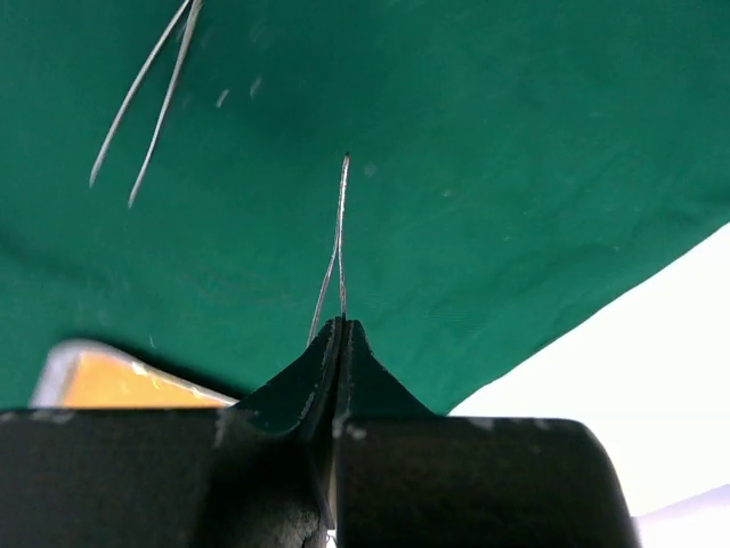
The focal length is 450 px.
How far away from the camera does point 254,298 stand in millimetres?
275

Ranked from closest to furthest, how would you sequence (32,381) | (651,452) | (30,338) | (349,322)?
(349,322) → (30,338) → (32,381) → (651,452)

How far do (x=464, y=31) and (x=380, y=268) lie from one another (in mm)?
129

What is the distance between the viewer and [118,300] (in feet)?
0.90

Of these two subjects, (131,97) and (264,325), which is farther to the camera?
(264,325)

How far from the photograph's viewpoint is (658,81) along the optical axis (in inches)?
7.55

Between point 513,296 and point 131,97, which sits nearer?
point 131,97

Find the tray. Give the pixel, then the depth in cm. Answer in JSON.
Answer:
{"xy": [114, 383], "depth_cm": 33.4}

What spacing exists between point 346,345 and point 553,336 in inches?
8.61

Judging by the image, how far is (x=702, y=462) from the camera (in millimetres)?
390

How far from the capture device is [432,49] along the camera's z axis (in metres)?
0.19

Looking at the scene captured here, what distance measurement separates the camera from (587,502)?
0.03 metres

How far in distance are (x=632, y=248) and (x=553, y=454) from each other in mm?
256

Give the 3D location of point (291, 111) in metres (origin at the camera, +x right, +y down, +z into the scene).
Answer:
(-0.033, -0.077, 0.206)

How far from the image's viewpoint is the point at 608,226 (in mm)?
238

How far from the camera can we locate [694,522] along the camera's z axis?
1.484 feet

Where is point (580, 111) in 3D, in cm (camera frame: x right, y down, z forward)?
(9.8, -7.6, 20.1)

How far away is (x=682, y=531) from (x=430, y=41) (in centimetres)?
54.1
